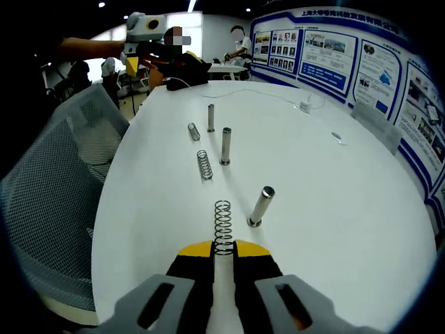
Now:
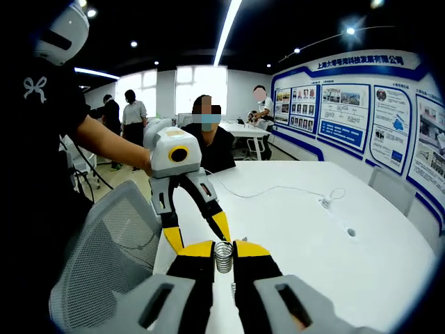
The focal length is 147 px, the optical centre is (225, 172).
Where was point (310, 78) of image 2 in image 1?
[293, 23]
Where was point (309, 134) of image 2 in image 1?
[289, 74]
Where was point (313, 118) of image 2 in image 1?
[293, 59]
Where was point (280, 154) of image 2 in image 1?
hidden
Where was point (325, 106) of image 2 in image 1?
[307, 49]
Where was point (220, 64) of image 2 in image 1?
[194, 10]
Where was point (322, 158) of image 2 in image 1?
hidden
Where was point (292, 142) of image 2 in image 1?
[270, 81]
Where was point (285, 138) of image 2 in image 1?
[263, 77]
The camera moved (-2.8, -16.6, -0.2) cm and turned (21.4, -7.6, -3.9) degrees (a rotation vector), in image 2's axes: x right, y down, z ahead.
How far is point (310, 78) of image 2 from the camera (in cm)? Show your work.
In image 1: (293, 23)
Lens distortion: too large to triangulate
Depth by eye: about 231.0 cm
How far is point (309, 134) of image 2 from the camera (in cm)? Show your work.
In image 1: (289, 74)
Lens distortion: too large to triangulate
Depth by eye: about 274.9 cm
